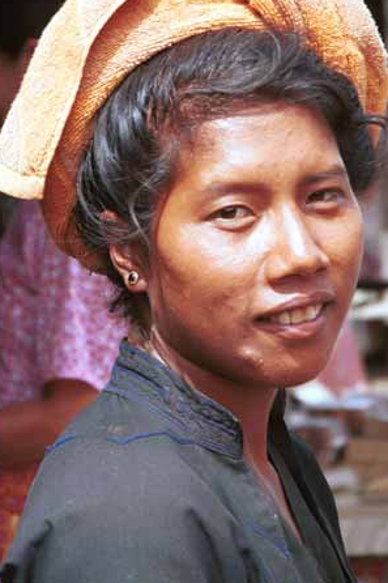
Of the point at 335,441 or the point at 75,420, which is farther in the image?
the point at 335,441

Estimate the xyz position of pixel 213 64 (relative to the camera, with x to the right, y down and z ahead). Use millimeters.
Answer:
(21, -242, 1349)

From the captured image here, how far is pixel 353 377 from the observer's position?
7.26m

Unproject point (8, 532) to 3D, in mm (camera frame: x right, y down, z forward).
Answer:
(-364, 472, 2489)

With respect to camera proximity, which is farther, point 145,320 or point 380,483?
point 380,483

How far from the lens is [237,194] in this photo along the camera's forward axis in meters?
1.29

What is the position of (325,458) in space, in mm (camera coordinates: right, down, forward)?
(453, 572, 4350)

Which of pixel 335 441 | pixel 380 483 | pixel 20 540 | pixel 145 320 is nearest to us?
pixel 20 540

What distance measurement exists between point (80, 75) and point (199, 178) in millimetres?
185

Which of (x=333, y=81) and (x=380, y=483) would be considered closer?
(x=333, y=81)

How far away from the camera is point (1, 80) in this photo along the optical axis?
2456 mm

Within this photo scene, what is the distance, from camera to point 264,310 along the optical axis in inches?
50.8

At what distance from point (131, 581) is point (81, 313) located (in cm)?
117

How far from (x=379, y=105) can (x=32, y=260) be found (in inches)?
36.0

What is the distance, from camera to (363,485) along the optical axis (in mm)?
3905

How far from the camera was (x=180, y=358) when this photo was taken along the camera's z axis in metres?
1.39

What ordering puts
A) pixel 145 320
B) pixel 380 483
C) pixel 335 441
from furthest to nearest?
pixel 335 441 → pixel 380 483 → pixel 145 320

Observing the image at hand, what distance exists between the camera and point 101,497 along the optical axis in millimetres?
1193

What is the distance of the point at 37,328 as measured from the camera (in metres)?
2.36

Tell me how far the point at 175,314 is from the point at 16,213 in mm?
1169

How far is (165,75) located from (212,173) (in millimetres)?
130

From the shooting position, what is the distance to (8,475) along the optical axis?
2.49 m

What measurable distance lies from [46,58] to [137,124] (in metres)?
0.15
